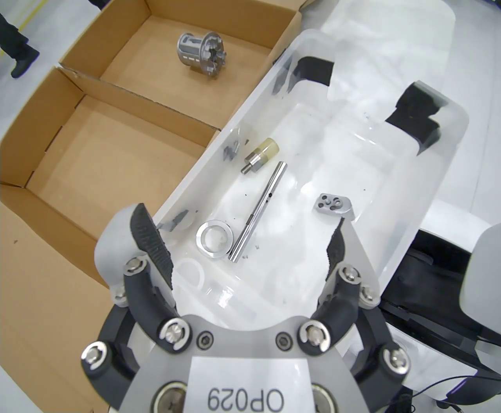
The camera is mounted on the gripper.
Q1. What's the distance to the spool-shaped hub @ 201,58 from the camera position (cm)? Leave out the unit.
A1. 26.5

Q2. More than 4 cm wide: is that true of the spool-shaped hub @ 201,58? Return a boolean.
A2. True

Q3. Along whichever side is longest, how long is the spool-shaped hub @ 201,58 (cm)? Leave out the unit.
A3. 7.7

